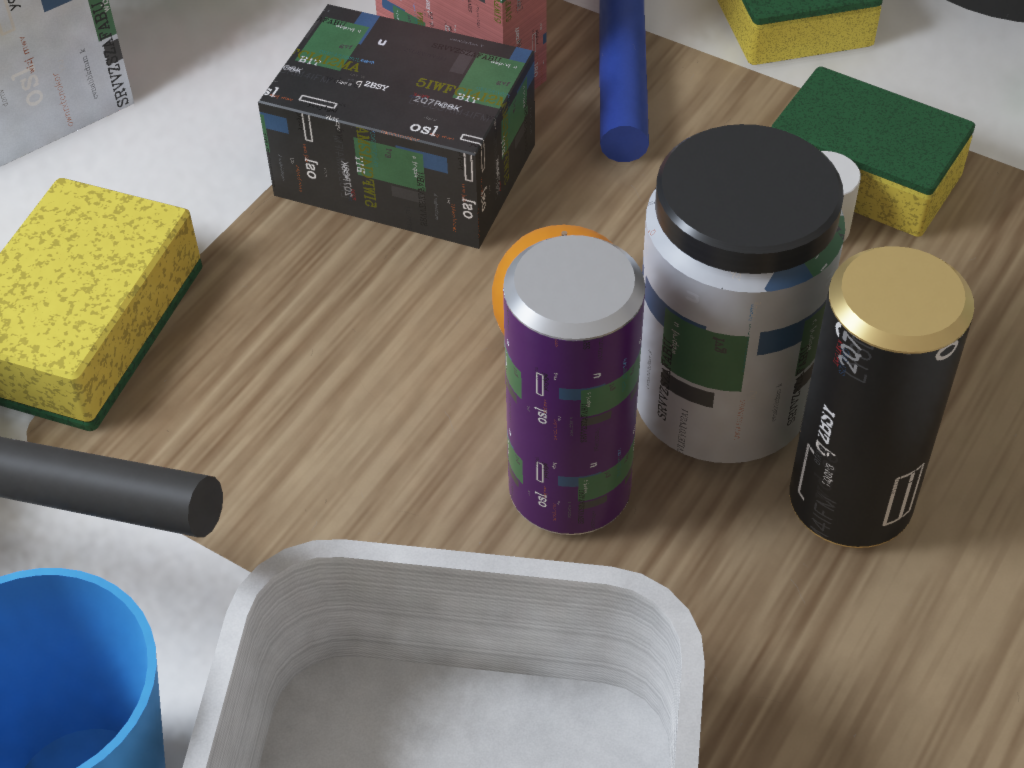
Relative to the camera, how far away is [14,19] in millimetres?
795

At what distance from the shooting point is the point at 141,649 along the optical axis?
1.874 ft

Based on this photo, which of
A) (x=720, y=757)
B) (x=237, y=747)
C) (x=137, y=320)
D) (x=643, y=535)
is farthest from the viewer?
(x=137, y=320)

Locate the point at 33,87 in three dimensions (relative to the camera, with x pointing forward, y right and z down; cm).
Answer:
(82.8, -24.4, -15.1)

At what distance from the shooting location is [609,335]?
0.594 m

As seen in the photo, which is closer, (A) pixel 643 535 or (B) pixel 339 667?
(B) pixel 339 667

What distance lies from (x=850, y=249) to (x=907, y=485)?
0.180m

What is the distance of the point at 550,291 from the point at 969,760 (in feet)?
0.793

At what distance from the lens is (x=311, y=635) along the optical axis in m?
0.636

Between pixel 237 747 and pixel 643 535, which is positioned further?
pixel 643 535

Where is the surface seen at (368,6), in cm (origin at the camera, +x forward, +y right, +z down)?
(92.8, -8.2, -21.5)

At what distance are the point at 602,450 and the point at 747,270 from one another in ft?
0.302

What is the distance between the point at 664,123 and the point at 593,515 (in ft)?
0.876

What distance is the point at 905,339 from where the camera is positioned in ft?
1.918

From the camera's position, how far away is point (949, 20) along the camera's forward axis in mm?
912

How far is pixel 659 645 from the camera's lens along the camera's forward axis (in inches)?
23.59

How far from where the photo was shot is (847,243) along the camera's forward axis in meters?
0.801
